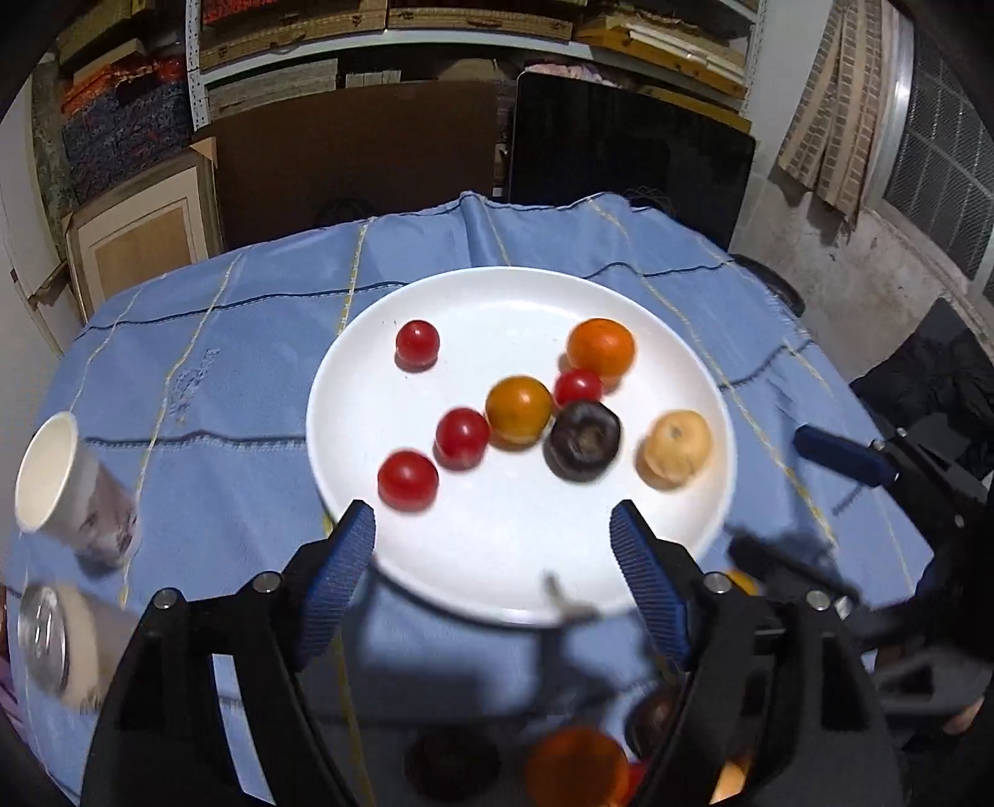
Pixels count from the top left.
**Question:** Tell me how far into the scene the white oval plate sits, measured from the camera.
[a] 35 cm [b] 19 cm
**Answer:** b

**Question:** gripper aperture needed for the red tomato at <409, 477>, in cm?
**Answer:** 3 cm

